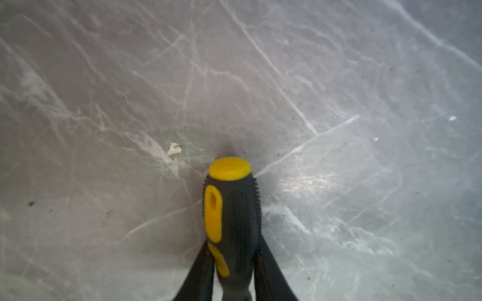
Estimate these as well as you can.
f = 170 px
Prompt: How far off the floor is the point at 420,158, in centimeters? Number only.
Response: 0.0

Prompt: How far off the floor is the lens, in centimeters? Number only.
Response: 8.4

